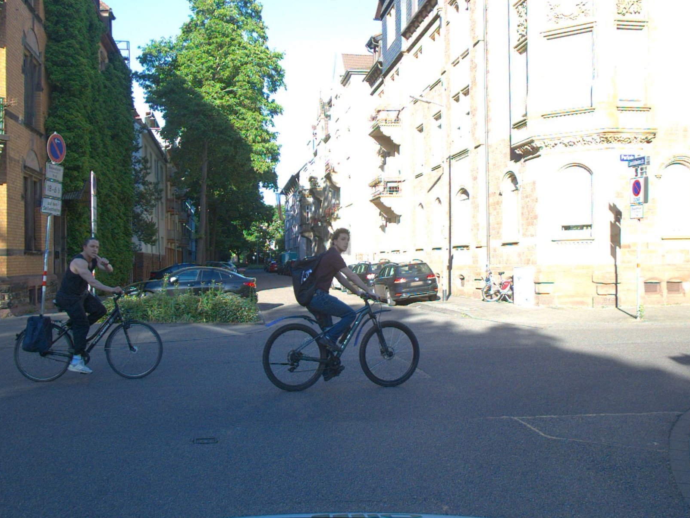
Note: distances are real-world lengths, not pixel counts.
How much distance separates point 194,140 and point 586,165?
3057 centimetres

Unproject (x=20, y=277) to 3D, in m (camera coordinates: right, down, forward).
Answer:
(-8.94, 0.49, 19.02)

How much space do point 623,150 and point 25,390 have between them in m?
16.9

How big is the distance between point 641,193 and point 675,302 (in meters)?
4.81

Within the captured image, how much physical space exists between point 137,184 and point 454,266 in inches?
904

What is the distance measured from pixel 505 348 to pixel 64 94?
57.6 feet

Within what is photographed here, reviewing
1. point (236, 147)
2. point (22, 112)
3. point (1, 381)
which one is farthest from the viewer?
point (236, 147)

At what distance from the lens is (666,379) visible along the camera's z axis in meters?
8.67

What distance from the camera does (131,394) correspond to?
25.4 feet

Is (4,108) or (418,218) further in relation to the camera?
(418,218)

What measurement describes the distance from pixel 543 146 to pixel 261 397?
15.3 metres

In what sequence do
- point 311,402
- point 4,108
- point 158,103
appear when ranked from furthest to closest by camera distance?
point 158,103 > point 4,108 > point 311,402

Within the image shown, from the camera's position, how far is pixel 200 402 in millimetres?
7199

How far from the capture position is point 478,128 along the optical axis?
25.1 m

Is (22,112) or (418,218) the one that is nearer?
(22,112)

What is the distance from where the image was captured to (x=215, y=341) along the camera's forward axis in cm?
1320

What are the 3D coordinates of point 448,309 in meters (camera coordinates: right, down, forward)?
(3.14, 1.47, 21.25)

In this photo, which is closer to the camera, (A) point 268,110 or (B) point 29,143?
(B) point 29,143

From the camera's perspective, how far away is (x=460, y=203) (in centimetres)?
2782

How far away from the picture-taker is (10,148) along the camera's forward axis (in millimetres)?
18160

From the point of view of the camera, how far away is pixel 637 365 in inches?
378

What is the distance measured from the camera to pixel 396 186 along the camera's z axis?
36.4 meters

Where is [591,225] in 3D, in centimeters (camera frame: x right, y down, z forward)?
(709, -92, 2016)
